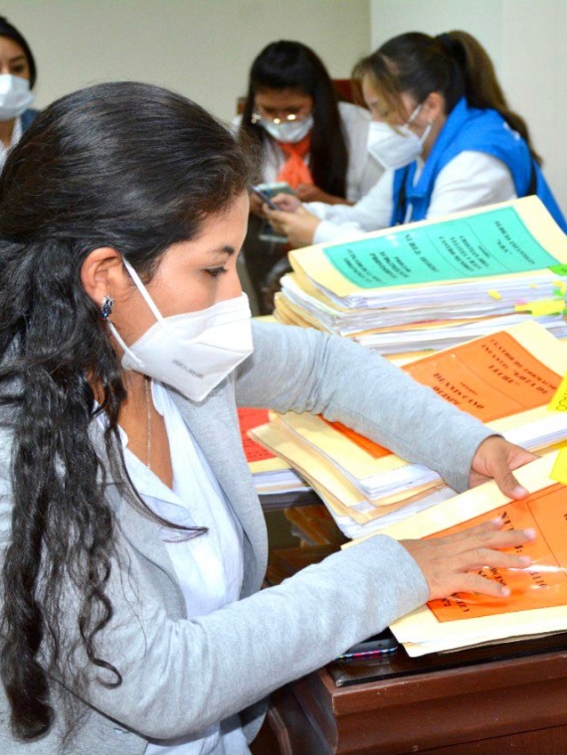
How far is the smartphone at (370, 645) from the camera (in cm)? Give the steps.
Edge pixels: (339, 659), (391, 633)
Actual size across the line of sight ≈ 5.5 cm
Size in the image = √((391 − 339)² + (659 − 633)²) = 58 px
Focal length ≈ 1000 px
Depth = focal length × actual size / size in the image = 1000 × 5.5 / 58 = 94.8 cm
